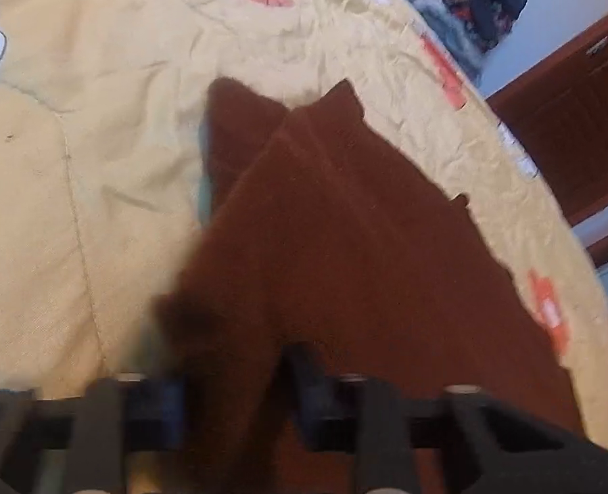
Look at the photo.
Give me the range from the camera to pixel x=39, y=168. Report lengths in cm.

14.5 cm

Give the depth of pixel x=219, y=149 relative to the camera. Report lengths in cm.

20.9 cm

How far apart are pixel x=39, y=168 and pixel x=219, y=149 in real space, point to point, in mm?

82 mm

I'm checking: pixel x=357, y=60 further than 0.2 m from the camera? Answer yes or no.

yes

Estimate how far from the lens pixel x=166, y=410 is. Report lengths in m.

0.093 m

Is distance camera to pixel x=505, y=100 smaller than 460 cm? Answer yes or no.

yes

